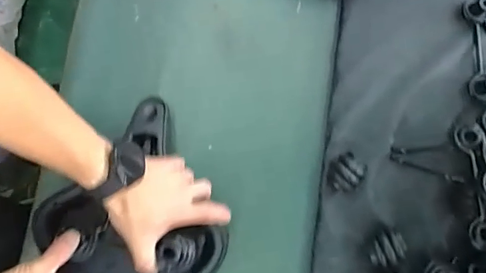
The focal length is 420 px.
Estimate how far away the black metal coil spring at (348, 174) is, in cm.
58.9
